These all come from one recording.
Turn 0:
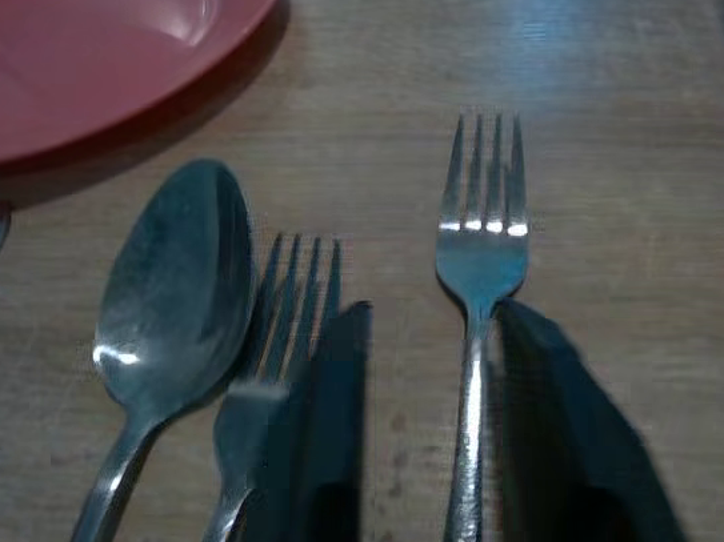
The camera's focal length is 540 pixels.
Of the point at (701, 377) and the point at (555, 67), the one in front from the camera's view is the point at (701, 377).
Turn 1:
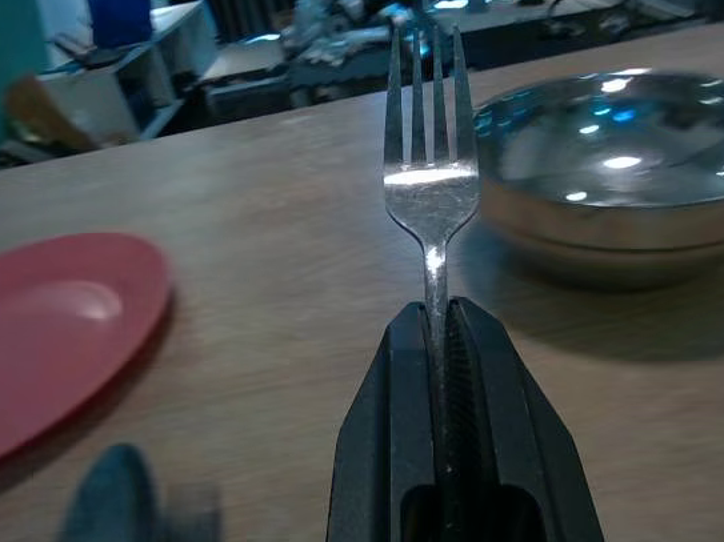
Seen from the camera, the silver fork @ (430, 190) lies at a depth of 4.9 inches.
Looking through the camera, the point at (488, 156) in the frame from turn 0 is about 6.0 inches away.
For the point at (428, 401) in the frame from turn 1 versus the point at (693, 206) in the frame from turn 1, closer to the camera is the point at (428, 401) in the frame from turn 1.
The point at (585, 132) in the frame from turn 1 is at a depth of 10.2 inches.
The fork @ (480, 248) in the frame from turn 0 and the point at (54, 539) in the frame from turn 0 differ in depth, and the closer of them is the point at (54, 539) in the frame from turn 0.
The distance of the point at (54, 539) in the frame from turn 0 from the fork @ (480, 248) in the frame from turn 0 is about 4.3 inches.
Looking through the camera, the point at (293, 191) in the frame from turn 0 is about 6.1 inches away.
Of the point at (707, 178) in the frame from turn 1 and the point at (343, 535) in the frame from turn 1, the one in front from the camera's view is the point at (343, 535) in the frame from turn 1.
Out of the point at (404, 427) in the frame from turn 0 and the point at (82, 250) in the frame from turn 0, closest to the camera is the point at (404, 427) in the frame from turn 0.
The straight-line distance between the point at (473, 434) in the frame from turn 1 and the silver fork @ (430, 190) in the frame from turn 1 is 2.6 inches.
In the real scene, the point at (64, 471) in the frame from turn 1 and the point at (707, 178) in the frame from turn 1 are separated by 11.3 inches, point to point.
